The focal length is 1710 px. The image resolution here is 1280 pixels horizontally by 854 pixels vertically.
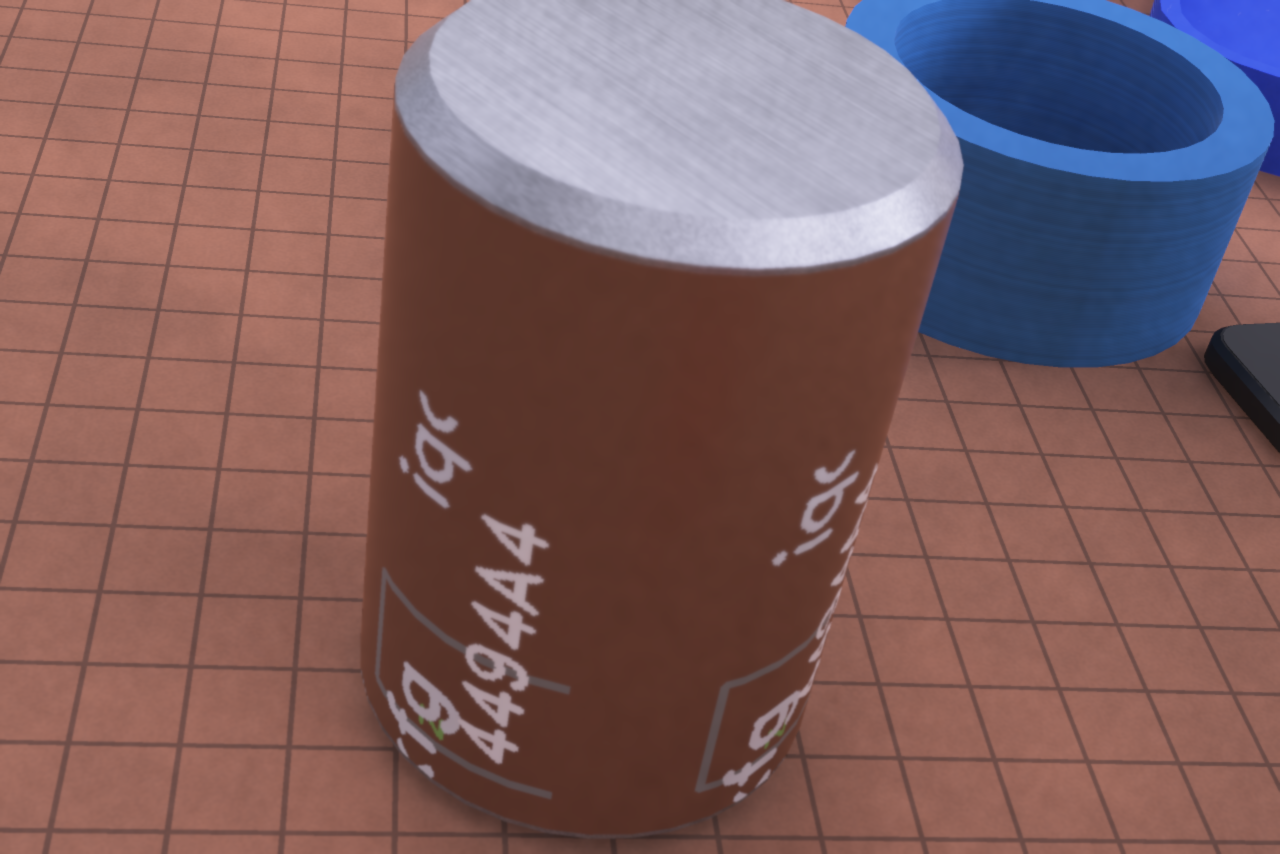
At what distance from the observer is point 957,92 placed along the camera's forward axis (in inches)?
17.03

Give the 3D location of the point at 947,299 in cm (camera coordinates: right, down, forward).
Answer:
(6.8, -2.8, 37.5)

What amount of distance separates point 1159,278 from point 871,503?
0.091m

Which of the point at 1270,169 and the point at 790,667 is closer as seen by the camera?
the point at 790,667

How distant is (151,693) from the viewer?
10.60 inches

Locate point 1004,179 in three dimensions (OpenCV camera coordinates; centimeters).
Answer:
(7.6, -5.1, 35.5)

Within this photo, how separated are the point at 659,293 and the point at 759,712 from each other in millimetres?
81

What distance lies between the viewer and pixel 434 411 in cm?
22.0

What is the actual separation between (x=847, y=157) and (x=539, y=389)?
0.047 meters

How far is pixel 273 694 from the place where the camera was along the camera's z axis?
27.3cm

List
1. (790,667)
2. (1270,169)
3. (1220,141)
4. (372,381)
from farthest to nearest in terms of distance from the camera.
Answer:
(1270,169) > (1220,141) > (372,381) > (790,667)

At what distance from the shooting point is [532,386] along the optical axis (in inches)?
8.14

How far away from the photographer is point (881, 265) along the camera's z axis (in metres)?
0.202

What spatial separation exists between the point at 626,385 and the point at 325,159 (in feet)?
0.731

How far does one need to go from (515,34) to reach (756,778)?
0.118 m

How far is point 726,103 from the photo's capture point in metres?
0.216

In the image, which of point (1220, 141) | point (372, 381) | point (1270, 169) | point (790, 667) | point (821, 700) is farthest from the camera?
point (1270, 169)

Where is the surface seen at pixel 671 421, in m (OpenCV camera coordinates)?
(0.004, -0.001, 0.206)

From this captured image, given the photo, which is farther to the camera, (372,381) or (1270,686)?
(372,381)

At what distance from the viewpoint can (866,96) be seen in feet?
0.731

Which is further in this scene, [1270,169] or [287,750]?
[1270,169]

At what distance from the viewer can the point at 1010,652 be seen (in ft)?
1.001

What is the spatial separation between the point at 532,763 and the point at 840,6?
0.335 m
